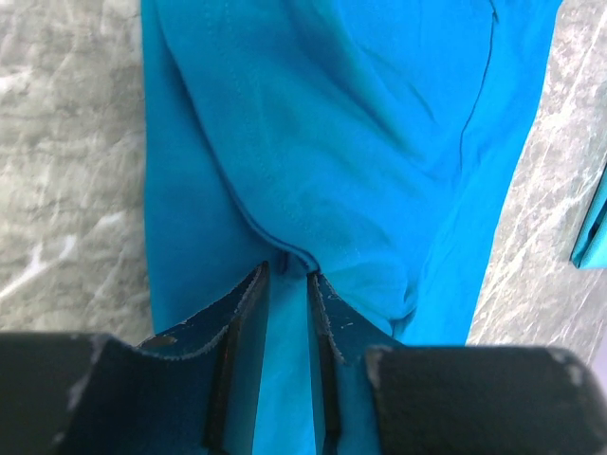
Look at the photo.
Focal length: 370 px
> Would you say the cloth at <340, 137> is left or right of the gripper?
right
> Along the line the hand is pointing, how far ahead of the fingertips does the cloth at <340, 137> lie in centimeters?
around 4.3 cm
